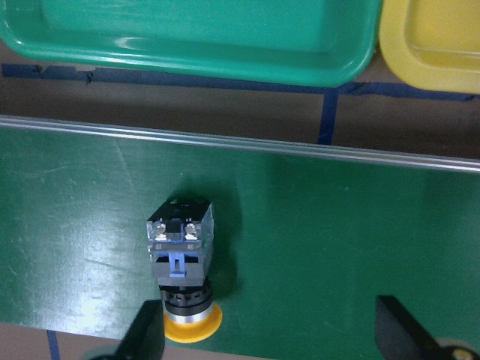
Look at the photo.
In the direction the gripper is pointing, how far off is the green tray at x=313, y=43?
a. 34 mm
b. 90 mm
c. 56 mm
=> b.
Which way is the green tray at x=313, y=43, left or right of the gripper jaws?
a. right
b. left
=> a.
